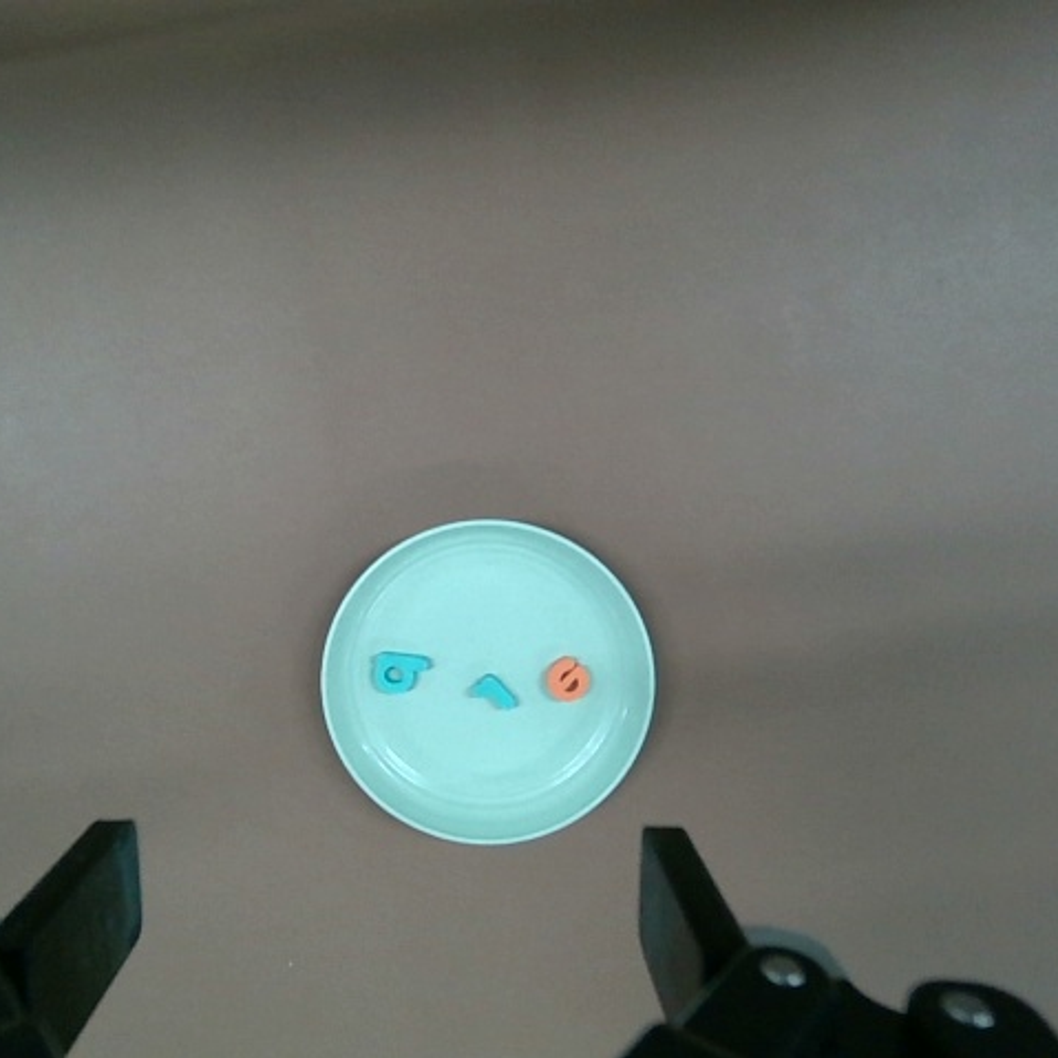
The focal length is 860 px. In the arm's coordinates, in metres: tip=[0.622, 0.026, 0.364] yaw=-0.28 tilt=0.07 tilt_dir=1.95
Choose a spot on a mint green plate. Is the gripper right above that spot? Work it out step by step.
Mint green plate: at (495, 597)
Where the gripper would land: (454, 592)
Offset right in the picture ≈ 0.025 m
Offset up in the picture ≈ -0.003 m
Picture right, in the arm's axes = (cos(yaw), sin(yaw)) = (cos(-0.28), sin(-0.28)) = (0.961, -0.276)
Picture up, in the arm's axes = (-sin(yaw), cos(yaw)) = (0.276, 0.961)
Move = offset right · picture right + offset up · picture up = 0.025 · (0.961, -0.276) + (-0.003) · (0.276, 0.961) = (0.023, -0.010) m
Goal = tip + move = (0.622, 0.026) + (0.023, -0.010) = (0.645, 0.016) m
Distance to move = √(0.023² + (-0.010)²) = 0.025 m
Lined up (within 0.02 m)? 0.025 ≥ 0.02, so no
